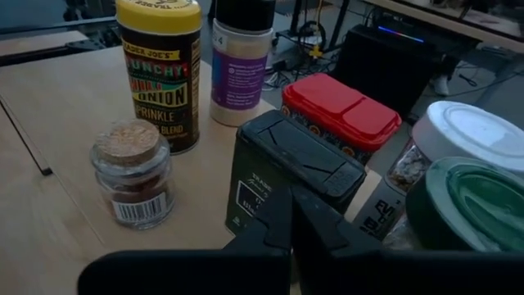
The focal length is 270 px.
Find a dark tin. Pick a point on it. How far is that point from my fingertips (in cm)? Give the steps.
Where the fingertips would meet: at (290, 193), depth ≈ 10.9 cm
Dark tin: at (162, 56), depth ≈ 15.7 cm
Ahead = object depth - fingertip depth = 15.7 - 10.9 = 4.8 cm
Right of the fingertips ≈ -7.1 cm
Down from the fingertips ≈ -7.4 cm
Distance = √(ahead² + right² + down²) = √(4.8² + (-7.1)² + (-7.4)²) = 11.3 cm
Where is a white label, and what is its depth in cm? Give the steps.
Location: (137, 212)
Opposite edges: (115, 213), (166, 205)
Size in the image = √((166 - 115)² + (213 - 205)²) = 52 px
Real size ≈ 2.8 cm
Distance = focal length × real size / size in the image = 270 × 2.8 / 52 = 14.5 cm
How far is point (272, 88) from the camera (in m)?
2.071
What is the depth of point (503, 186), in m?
0.083
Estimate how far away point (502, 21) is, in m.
1.664
